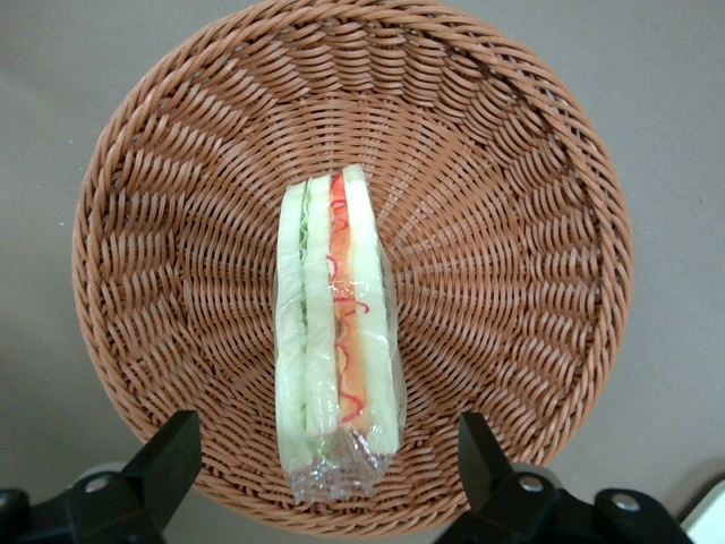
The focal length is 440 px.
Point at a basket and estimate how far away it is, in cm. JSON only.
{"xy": [509, 261], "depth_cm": 26.3}
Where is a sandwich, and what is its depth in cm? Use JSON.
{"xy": [335, 340], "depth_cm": 18.3}
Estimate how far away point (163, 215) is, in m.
0.259
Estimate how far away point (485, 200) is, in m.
0.258
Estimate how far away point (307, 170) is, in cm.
25.7
